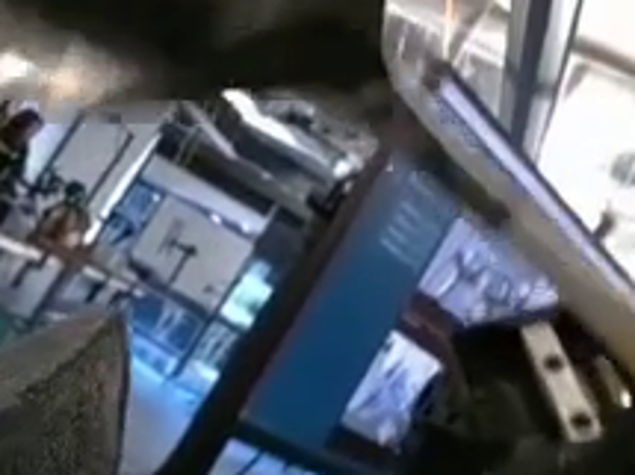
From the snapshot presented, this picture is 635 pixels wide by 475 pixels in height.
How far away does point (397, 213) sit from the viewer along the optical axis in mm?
951

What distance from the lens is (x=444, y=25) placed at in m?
4.25

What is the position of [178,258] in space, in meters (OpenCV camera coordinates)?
(-0.679, 0.098, 4.807)

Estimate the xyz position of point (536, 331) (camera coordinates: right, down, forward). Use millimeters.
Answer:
(66, 28, 285)

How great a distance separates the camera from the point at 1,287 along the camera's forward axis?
4.55m

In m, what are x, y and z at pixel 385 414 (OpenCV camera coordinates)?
(0.073, 0.186, 1.018)

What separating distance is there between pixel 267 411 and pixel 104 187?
4.07 m

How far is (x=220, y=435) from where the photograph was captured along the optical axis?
925 millimetres

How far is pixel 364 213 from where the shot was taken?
92.9 cm

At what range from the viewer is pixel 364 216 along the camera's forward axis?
0.93 meters

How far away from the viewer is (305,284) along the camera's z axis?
0.93 m

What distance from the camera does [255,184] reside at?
4.97 meters

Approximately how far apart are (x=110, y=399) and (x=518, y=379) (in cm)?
19.5

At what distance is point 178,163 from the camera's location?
4961 mm
